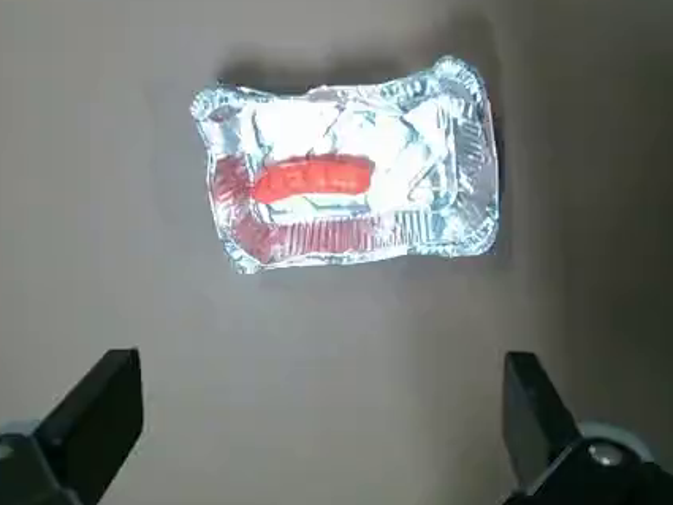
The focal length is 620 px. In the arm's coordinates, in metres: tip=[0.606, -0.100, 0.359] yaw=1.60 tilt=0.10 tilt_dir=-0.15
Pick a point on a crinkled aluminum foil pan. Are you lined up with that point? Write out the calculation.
Crinkled aluminum foil pan: pixel (466, 124)
Going straight down, the gripper lands at: (364, 126)
Error right in the image ≈ 0.081 m
Error up in the image ≈ 0.006 m
Image right, in the arm's axes = (cos(yaw), sin(yaw)) = (cos(1.60), sin(1.60)) = (-0.029, 1.000)
Image up, in the arm's axes = (-sin(yaw), cos(yaw)) = (-1.000, -0.029)
Move = error right × image right + error up × image up = 0.081 × (-0.029, 1.000) + 0.006 × (-1.000, -0.029) = (-0.008, 0.081) m
New position = tip + move = (0.606, -0.100) + (-0.008, 0.081) = (0.598, -0.019) m
Length of the move = √((-0.008)² + 0.081²) = 0.081 m
Lined up (within 0.02 m)? 0.081 ≥ 0.02, so no
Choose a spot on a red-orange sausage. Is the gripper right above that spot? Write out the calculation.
Red-orange sausage: pixel (312, 179)
Going straight down, the gripper lands at: (364, 126)
Error right in the image ≈ -0.042 m
Error up in the image ≈ -0.043 m
Image right, in the arm's axes = (cos(yaw), sin(yaw)) = (cos(1.60), sin(1.60)) = (-0.029, 1.000)
Image up, in the arm's axes = (-sin(yaw), cos(yaw)) = (-1.000, -0.029)
Move = error right × image right + error up × image up = -0.042 × (-0.029, 1.000) + (-0.043) × (-1.000, -0.029) = (0.044, -0.041) m
New position = tip + move = (0.606, -0.100) + (0.044, -0.041) = (0.650, -0.141) m
Length of the move = √(0.044² + (-0.041)²) = 0.060 m
Lined up (within 0.02 m)? 0.060 ≥ 0.02, so no
